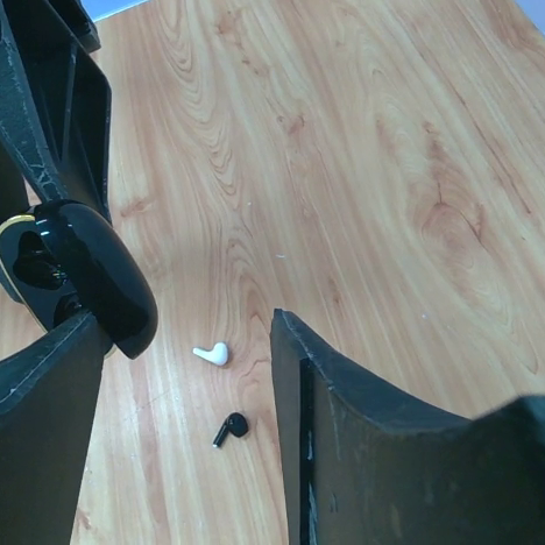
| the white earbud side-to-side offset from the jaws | 1.7 centimeters right. |
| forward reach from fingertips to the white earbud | 12.0 centimeters. |
